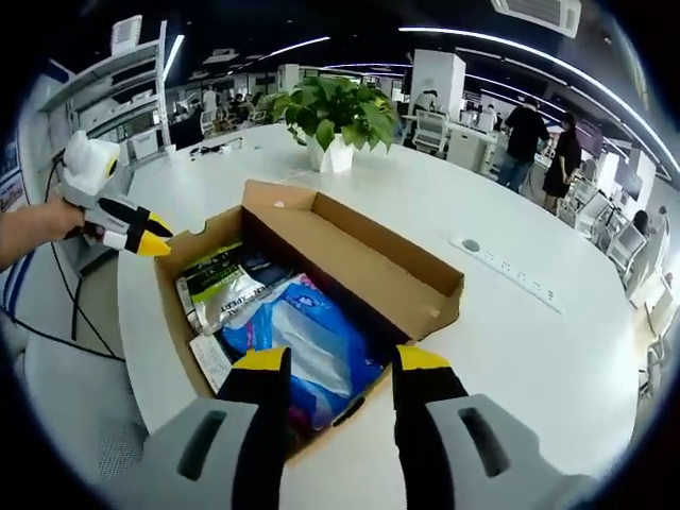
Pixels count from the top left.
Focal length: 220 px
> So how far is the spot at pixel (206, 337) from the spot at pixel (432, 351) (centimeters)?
25.0 centimeters
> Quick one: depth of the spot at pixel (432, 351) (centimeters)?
23.7 centimeters
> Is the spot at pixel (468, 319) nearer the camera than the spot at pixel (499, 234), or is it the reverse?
The spot at pixel (468, 319)
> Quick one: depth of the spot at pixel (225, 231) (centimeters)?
30.3 centimeters
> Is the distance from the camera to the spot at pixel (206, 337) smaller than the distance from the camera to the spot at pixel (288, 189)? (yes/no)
Yes
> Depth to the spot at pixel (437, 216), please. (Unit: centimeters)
48.0 centimeters
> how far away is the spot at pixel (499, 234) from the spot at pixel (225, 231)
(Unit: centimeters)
57.3 centimeters
